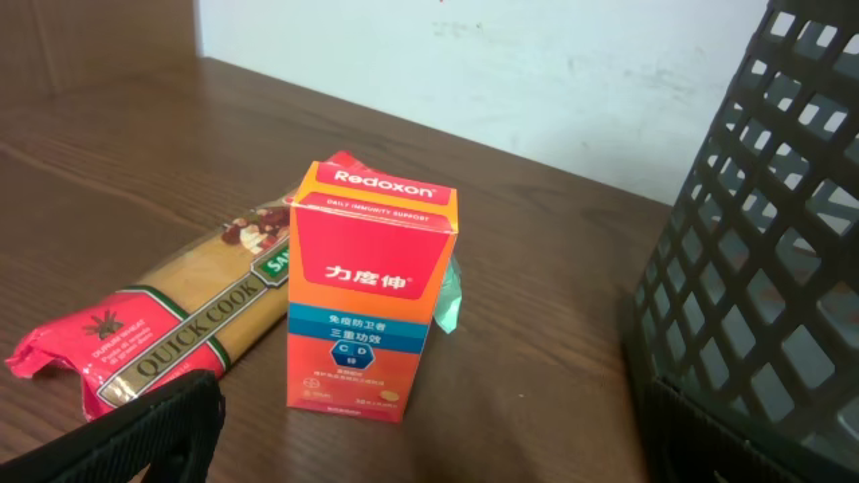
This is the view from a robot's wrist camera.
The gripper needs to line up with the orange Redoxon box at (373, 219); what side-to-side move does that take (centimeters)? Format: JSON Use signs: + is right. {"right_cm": -2.3}
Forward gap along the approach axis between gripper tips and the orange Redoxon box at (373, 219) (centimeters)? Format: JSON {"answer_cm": 9.1}
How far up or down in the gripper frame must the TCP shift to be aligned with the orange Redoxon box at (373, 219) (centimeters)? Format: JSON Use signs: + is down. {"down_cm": -0.3}
